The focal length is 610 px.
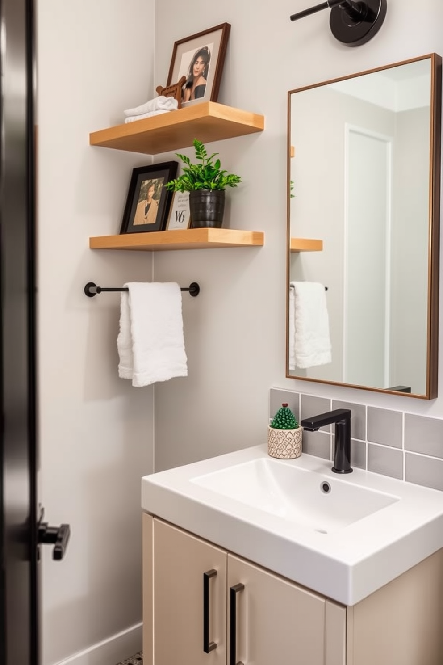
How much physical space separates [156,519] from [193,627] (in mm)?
266

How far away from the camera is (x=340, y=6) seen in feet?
5.13

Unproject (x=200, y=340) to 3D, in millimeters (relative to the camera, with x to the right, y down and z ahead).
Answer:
(-72, 28, 2107)

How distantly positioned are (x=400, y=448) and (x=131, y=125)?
123 cm

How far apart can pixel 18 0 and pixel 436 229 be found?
107cm

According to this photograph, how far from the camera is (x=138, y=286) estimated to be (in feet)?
6.45

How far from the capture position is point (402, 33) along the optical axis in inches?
59.0

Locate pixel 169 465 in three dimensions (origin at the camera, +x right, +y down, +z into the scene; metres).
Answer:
(-0.19, 0.49, 2.26)

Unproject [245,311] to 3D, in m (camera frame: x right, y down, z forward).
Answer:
(0.08, -0.07, 1.94)

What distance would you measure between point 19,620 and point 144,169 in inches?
67.2

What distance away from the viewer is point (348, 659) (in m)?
1.14

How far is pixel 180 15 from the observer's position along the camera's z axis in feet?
6.88

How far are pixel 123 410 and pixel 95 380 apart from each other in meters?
0.17

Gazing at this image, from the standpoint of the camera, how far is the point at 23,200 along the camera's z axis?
69cm

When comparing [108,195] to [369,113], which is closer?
[369,113]

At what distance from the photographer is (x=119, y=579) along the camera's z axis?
221 cm

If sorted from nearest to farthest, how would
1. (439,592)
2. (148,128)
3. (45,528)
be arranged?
(45,528), (439,592), (148,128)

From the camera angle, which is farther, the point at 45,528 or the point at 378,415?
the point at 378,415

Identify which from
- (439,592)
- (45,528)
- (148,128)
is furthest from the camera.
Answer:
(148,128)

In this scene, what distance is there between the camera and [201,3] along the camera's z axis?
2021 millimetres

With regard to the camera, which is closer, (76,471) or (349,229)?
(349,229)

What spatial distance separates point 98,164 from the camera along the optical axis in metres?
2.07

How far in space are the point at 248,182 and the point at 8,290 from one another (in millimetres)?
1389
